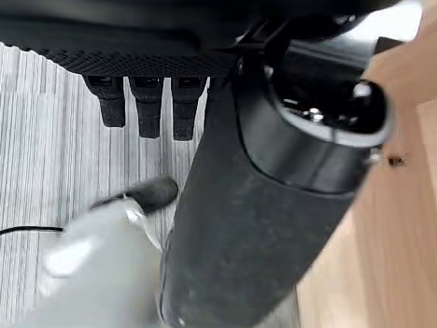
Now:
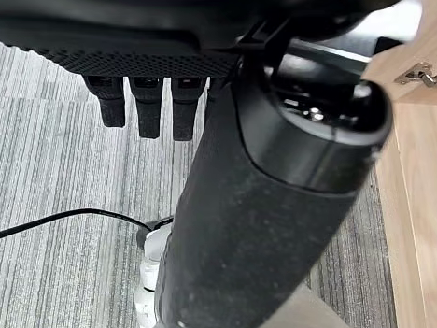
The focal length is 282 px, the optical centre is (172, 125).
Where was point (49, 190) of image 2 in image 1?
out of view
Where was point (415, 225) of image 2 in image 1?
hidden
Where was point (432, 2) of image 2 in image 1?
hidden
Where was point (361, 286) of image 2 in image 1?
hidden
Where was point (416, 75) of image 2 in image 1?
hidden
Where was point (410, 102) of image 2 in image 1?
hidden
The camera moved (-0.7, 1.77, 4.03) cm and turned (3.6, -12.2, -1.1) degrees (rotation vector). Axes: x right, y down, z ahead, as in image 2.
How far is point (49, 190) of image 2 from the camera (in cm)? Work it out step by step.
In image 1: out of view, so can't triangulate
Depth ≈ 54.3 cm
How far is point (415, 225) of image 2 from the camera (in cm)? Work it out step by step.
In image 1: hidden, so can't triangulate
Depth ≈ 46.3 cm
